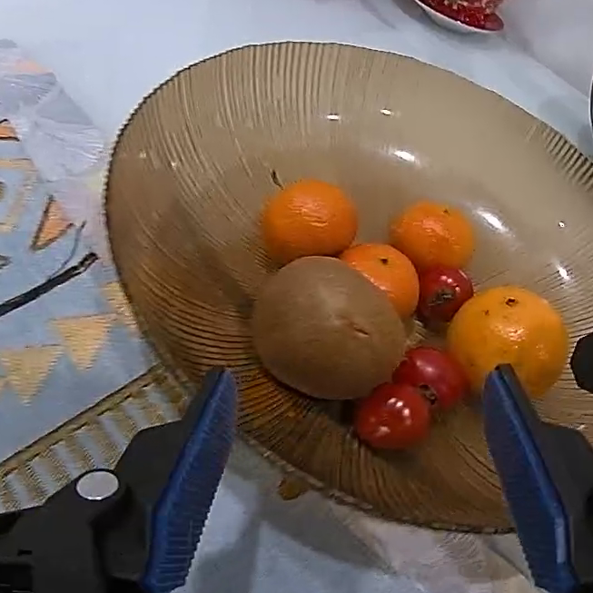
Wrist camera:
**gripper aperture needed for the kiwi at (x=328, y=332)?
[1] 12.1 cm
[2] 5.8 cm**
2

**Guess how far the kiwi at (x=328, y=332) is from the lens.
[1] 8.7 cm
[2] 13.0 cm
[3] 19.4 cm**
3

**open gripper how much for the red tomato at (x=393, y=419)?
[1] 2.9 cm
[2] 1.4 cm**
1

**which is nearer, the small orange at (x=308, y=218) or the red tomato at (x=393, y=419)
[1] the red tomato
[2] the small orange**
1

